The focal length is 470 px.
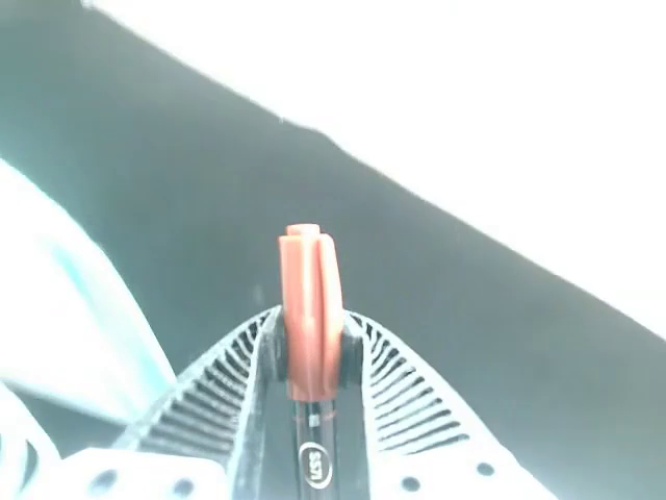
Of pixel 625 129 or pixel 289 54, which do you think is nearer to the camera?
pixel 625 129

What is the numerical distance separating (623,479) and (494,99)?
0.938 ft

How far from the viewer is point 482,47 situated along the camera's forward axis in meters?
0.35

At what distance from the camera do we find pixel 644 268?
374 mm

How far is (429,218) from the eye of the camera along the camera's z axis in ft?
1.47

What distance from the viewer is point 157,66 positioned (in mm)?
500

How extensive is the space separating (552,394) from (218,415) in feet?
1.05

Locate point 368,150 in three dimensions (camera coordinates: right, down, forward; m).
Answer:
(0.024, -0.098, 0.461)

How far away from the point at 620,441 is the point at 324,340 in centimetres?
30.6

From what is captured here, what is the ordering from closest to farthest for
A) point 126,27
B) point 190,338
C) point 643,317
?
point 190,338
point 643,317
point 126,27

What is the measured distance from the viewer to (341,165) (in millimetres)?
468

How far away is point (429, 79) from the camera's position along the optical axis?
389 millimetres

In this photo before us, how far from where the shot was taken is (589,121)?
337 mm

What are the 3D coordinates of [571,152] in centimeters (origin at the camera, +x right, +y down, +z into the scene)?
(17.2, -7.4, 35.6)

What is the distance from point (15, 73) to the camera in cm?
46.2

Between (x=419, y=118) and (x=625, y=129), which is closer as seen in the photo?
(x=625, y=129)

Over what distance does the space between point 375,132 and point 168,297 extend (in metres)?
0.24

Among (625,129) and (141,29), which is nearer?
(625,129)

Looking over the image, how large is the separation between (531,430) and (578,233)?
0.17m

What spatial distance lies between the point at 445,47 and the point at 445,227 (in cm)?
15.7

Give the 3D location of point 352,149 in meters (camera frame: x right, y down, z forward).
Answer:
(0.008, -0.101, 0.470)

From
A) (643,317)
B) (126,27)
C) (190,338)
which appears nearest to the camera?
(190,338)

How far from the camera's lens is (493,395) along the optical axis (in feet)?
1.12
